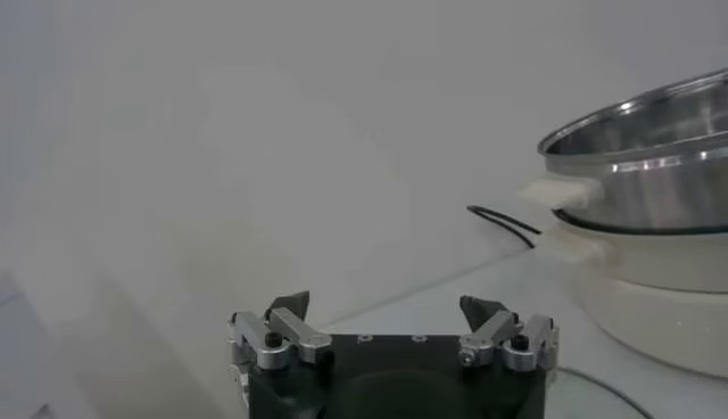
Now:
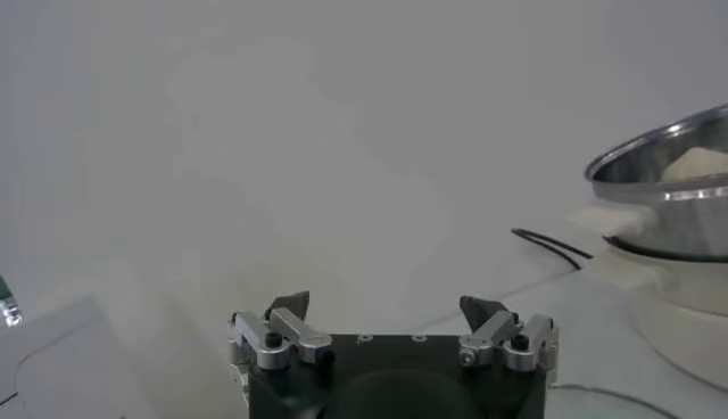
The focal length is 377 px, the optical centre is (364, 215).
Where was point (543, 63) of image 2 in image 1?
[503, 35]
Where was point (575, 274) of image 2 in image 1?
[528, 253]
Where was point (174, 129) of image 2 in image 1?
[104, 89]
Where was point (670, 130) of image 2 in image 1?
[622, 107]
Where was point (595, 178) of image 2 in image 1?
[548, 151]
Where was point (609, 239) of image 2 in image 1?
[557, 213]
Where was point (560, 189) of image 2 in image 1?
[516, 167]
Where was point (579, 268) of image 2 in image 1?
[532, 245]
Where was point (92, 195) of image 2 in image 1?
[6, 160]
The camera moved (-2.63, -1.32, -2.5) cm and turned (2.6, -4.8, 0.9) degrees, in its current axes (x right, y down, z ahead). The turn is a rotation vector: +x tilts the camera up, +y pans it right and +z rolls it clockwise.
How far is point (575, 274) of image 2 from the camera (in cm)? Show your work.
Same point in image 1: (528, 253)
Lens distortion: small
With the camera's turn undone = (528, 253) rotated by (-2.6, 4.8, -0.9) degrees = (569, 269)
Disparity in x = 569 - 575 = -6 px, too small to triangulate
Estimated depth ≈ 70.4 cm
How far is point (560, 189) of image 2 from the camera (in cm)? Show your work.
Same point in image 1: (516, 167)
Lens distortion: small
With the camera's turn undone = (516, 167) rotated by (-2.6, 4.8, -0.9) degrees = (553, 180)
Disparity in y = 180 - 189 = -9 px, too small to triangulate
Estimated depth ≈ 65.2 cm
